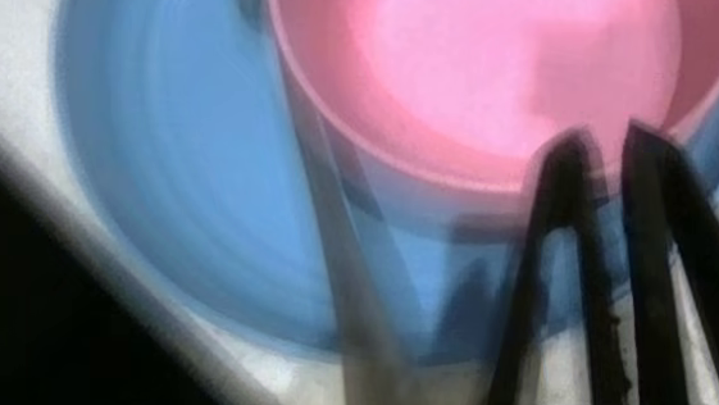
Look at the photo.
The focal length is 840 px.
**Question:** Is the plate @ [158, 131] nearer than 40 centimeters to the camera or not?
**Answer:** Yes.

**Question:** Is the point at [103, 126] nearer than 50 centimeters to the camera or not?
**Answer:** Yes.

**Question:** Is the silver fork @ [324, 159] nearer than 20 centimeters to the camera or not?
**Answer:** No.

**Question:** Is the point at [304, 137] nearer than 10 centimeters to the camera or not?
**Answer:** No.

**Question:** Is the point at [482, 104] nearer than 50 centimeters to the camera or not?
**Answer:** Yes.

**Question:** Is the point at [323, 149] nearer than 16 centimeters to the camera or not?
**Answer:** No.

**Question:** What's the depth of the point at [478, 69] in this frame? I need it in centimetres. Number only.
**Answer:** 23.9

